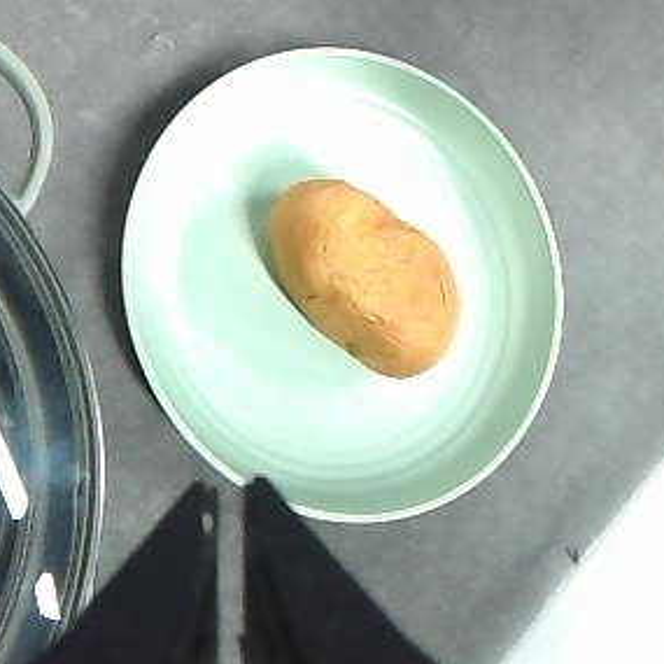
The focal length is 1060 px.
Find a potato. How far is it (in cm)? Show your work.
Position in the image: (366, 278)
Edge pixels: (274, 209), (451, 342)
Apparent size = √((451 − 274)² + (342 − 209)²) = 221 px
Physical size ≈ 9.3 cm
Distance = focal length × physical size ÷ apparent size = 1060 × 9.3 ÷ 221 = 44.6 cm
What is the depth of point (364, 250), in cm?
43.3
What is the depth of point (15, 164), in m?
0.433
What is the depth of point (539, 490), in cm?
48.7
